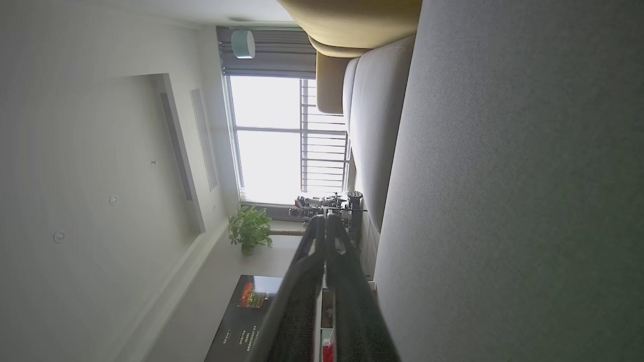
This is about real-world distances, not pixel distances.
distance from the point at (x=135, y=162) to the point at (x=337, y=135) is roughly 2.63 metres
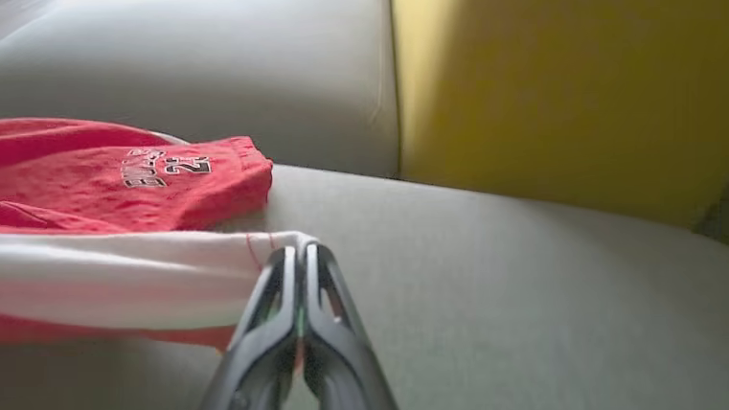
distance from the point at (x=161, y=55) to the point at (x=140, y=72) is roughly 0.04 metres
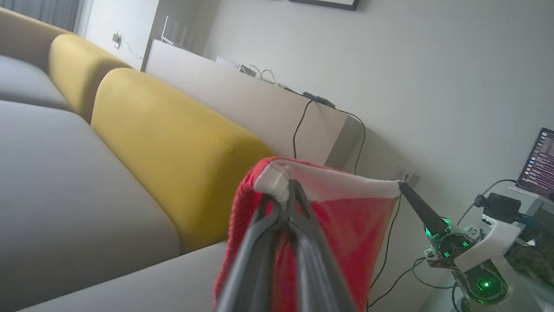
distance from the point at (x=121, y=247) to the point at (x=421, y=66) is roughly 1.24 metres
